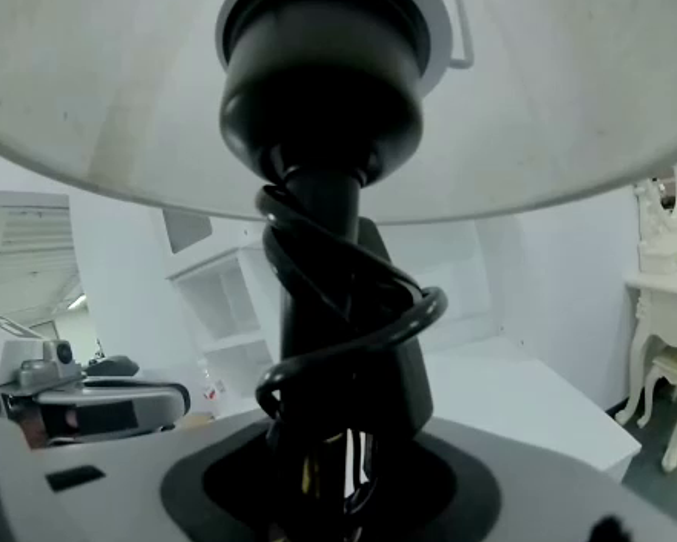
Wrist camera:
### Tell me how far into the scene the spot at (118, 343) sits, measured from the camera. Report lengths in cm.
98.9 centimeters

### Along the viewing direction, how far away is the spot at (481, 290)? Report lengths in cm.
73.2 centimeters

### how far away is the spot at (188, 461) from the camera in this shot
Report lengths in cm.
4.5 centimeters

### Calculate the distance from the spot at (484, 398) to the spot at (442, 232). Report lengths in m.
0.519 meters

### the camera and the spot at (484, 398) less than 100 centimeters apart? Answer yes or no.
yes

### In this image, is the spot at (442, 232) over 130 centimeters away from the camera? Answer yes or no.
no

